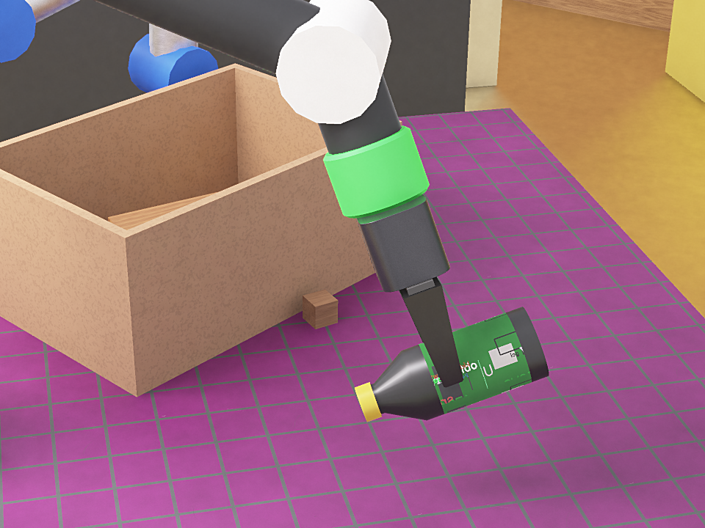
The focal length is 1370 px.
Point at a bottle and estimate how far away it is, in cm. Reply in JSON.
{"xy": [482, 364], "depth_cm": 109.2}
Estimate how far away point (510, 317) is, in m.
1.108
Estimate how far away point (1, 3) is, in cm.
144.6
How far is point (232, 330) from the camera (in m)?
1.374
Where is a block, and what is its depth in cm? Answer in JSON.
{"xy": [320, 309], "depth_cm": 140.8}
